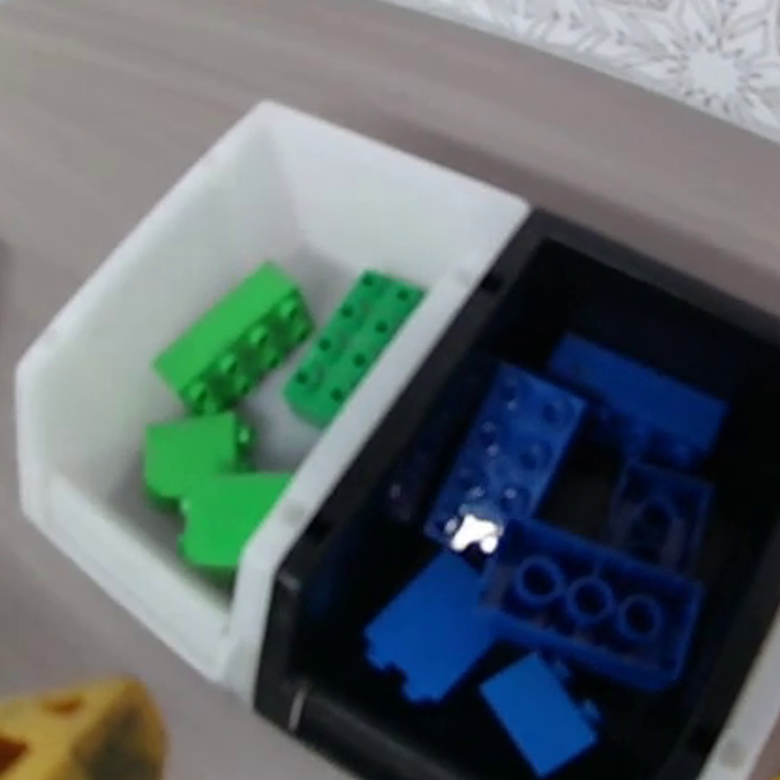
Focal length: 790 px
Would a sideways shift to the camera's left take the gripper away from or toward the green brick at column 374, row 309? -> toward
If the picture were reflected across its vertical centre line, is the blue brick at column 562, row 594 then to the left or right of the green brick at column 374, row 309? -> left
